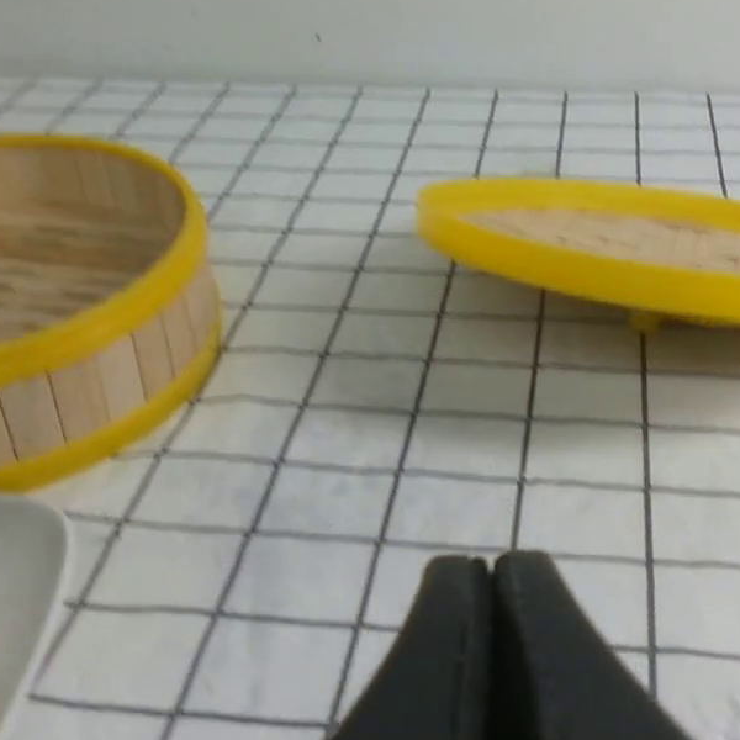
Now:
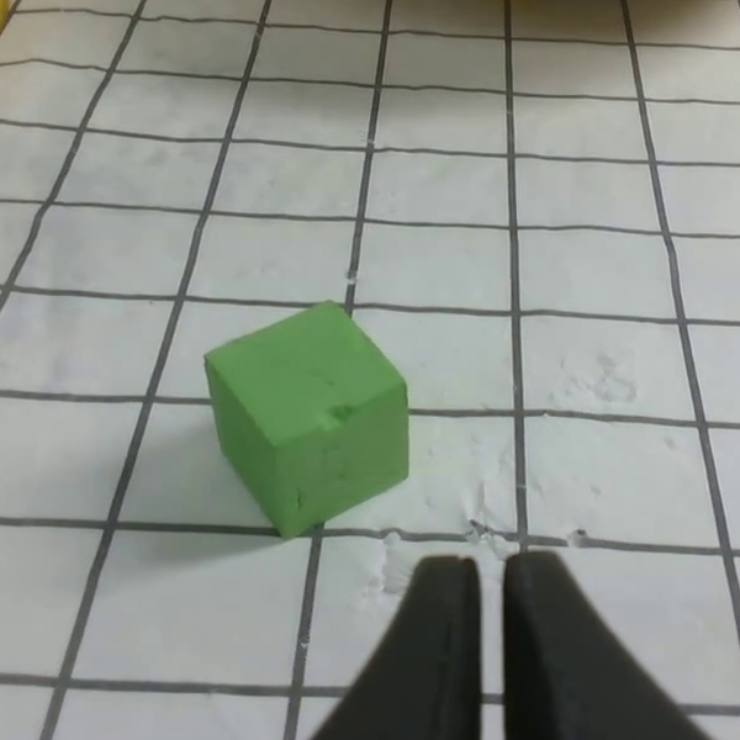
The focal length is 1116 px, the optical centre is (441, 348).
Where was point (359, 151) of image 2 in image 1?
[512, 483]
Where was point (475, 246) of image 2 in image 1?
[615, 579]
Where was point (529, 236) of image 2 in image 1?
[664, 571]
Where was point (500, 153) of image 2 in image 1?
[637, 486]
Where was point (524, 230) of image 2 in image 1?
[659, 564]
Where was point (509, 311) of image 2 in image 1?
[646, 648]
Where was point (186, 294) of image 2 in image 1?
[363, 622]
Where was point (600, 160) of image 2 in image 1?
[728, 495]
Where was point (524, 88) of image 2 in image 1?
[659, 421]
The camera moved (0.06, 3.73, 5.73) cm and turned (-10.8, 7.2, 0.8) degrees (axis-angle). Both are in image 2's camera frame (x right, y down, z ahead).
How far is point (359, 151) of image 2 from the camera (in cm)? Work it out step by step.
In image 1: (512, 483)
Lens distortion: small
Without the rotation = (512, 483) rotated by (10.8, -7.2, -0.8) degrees = (372, 272)
Parallax in y = 272 - 151 = 121 px
Pixels from centre = 272 - 348 = -76 px
Depth = (focal length * move down - pixels from centre * move ahead) / parallax = (1116 * 3.73 - (-76) * 5.73) / 121 = (4162.68 - (-435.48)) / 121 = 4598.16 / 121 = 38.0 cm
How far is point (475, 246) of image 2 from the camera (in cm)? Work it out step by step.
In image 1: (615, 579)
Lens distortion: small
Without the rotation = (615, 579) rotated by (10.8, -7.2, -0.8) degrees = (473, 362)
Parallax in y = 362 - 246 = 116 px
Pixels from centre = 362 - 348 = 14 px
Depth = (focal length * move down - pixels from centre * move ahead) / parallax = (1116 * 3.73 - 14 * 5.73) / 116 = (4162.68 - 80.22) / 116 = 4082.46 / 116 = 35.2 cm
